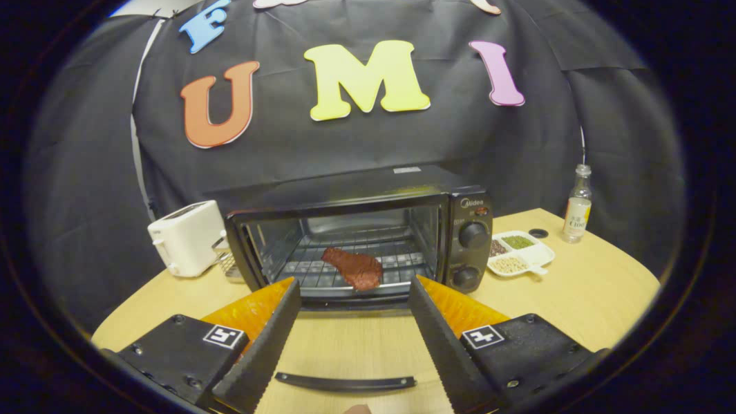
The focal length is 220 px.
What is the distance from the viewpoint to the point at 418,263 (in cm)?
36.1

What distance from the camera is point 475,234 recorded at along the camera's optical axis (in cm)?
23.9

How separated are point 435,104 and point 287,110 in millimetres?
440

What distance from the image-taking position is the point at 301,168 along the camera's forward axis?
60.9 cm

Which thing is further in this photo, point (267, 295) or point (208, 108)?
point (208, 108)

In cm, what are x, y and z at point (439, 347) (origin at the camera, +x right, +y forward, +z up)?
(3.5, 8.2, -7.9)

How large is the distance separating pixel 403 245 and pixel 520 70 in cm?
85.4

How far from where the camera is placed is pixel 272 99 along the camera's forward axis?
0.55 metres

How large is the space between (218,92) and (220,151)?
0.795 feet

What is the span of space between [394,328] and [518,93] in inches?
33.99

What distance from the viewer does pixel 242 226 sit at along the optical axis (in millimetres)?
261

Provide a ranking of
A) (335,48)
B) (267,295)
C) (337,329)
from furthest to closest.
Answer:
(335,48), (337,329), (267,295)

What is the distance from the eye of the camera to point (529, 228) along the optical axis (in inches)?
19.11

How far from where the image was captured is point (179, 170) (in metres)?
0.57

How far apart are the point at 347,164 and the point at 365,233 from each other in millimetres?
248

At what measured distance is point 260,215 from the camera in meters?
0.26

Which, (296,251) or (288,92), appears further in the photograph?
(288,92)

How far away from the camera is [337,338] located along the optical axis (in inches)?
10.13

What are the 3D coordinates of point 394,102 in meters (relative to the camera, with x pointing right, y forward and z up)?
(0.080, 0.579, 0.346)

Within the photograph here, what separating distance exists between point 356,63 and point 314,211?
0.58 meters

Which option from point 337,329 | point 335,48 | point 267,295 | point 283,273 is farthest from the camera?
point 335,48

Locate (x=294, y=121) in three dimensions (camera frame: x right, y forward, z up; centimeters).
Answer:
(-21.0, 57.3, 27.9)

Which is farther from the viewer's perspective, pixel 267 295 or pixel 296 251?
pixel 296 251
